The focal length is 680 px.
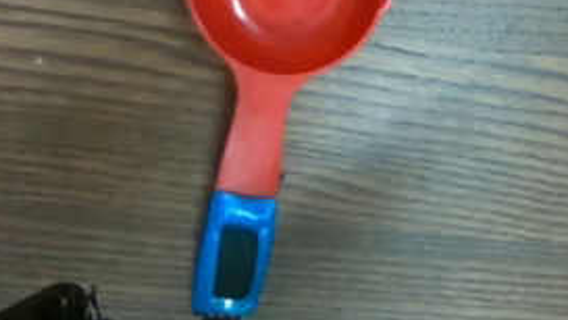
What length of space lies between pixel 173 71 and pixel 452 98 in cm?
10.2

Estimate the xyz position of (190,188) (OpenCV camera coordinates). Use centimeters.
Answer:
(-3.1, 0.9, 25.4)

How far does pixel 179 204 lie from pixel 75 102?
50mm

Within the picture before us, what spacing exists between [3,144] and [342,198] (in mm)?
117

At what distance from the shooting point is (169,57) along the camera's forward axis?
0.819ft

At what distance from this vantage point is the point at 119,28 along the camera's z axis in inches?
9.80

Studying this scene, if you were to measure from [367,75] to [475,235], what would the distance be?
0.074 meters

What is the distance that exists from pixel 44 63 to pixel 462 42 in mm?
148

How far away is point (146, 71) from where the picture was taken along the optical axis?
9.86 inches

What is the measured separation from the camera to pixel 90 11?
24.8cm

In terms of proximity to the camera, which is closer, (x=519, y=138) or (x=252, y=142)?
(x=252, y=142)

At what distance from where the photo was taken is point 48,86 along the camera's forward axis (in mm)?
251

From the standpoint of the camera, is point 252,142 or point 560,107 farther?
point 560,107

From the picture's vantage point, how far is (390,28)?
247 mm

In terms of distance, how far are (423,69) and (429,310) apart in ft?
0.300

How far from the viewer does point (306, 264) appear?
0.257 m

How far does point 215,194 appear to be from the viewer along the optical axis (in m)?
0.237

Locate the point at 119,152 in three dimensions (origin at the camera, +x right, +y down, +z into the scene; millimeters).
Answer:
(-55, -3, 253)

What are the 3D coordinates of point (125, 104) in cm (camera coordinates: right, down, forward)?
(-5.3, -2.0, 25.2)

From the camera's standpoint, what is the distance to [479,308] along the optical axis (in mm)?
258
